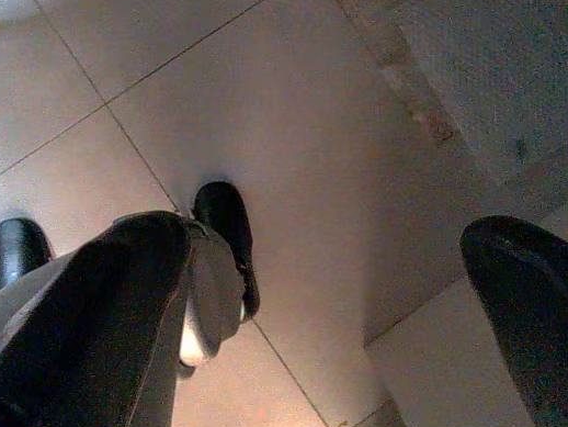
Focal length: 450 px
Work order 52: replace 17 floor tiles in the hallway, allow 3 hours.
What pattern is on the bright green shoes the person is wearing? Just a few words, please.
The shoes are black, not green.
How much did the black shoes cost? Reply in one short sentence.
I can't tell the price of the shoes from a photo.
Not the pixel distance, the real one: how far is the spot at (211, 167) from the tiled floor located at (268, 83)? (in centimetres) Format: JSON
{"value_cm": 13.4}
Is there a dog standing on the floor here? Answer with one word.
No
From where this photo was taken, how far away is the tiled floor located at (268, 83)? (in centimetres) Format: JSON
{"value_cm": 58.0}
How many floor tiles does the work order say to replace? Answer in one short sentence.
The work order says to replace 17 floor tiles.
